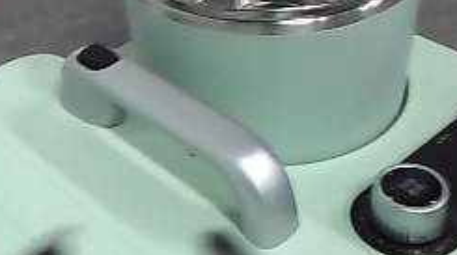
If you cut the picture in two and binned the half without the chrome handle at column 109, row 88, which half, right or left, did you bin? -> right
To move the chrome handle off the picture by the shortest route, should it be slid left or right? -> left
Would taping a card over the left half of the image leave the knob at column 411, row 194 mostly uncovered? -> yes
